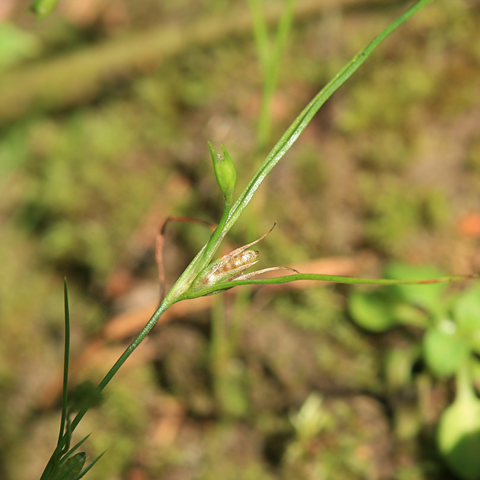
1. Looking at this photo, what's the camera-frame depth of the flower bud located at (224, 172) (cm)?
4.4
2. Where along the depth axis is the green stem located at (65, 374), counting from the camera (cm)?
4.5
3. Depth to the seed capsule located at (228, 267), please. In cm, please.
4.5
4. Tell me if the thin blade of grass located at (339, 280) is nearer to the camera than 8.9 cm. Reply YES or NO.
YES.
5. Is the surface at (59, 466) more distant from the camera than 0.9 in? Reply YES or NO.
YES.
